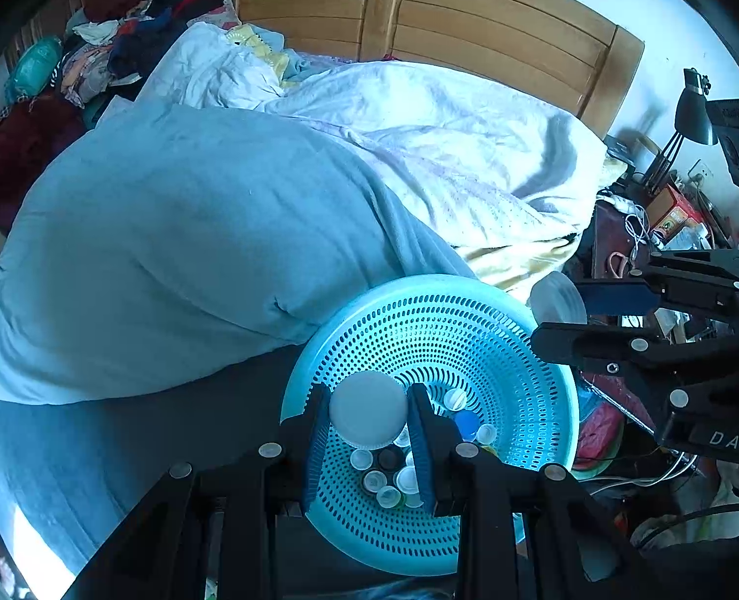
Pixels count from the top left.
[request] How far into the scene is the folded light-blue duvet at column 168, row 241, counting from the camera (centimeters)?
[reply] 40.9 centimeters
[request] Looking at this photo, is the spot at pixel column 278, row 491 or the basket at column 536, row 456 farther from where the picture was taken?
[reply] The basket at column 536, row 456
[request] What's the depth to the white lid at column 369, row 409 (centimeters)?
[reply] 11.4 centimeters
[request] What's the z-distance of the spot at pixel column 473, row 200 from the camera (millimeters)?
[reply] 449 millimeters
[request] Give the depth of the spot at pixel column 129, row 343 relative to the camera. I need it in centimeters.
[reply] 37.9 centimeters
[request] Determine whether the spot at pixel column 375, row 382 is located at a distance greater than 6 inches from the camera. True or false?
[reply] False
